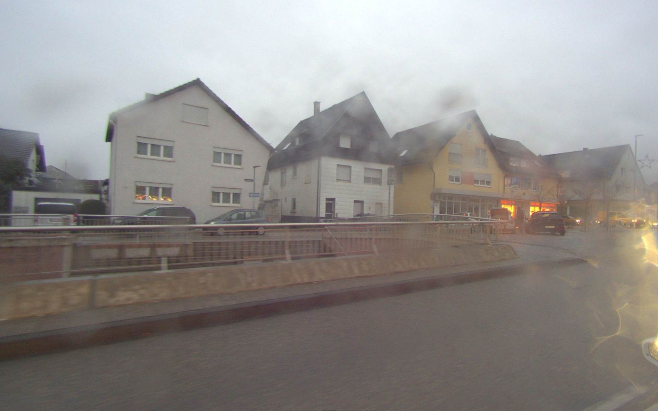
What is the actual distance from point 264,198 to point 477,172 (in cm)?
2442

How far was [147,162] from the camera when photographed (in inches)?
857

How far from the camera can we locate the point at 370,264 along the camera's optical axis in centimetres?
679

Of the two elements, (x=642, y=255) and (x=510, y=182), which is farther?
(x=510, y=182)

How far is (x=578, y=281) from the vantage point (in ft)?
23.1

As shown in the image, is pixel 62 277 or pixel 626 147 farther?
pixel 626 147

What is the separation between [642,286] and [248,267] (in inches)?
481

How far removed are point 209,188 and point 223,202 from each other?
1.37 m

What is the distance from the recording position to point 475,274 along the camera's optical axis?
7484mm

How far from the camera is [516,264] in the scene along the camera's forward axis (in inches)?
326

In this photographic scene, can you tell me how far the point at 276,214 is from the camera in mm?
37388

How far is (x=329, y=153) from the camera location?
101ft

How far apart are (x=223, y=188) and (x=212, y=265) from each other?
12.4m

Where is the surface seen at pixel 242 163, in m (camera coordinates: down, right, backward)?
(-3.22, -6.73, -25.47)

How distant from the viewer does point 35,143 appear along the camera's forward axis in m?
31.4

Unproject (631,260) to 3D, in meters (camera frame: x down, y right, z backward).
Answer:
(1.50, 8.99, -10.12)

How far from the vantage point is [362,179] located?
3264cm

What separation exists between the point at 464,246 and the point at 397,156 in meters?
32.9

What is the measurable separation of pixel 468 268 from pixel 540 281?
1.40 m

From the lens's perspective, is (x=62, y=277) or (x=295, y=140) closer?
(x=62, y=277)

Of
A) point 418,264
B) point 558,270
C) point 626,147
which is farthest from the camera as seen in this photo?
point 626,147

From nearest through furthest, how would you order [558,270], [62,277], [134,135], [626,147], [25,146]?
[558,270]
[62,277]
[134,135]
[25,146]
[626,147]

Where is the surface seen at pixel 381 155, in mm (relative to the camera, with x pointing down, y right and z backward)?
(-5002, 4909, -33390)
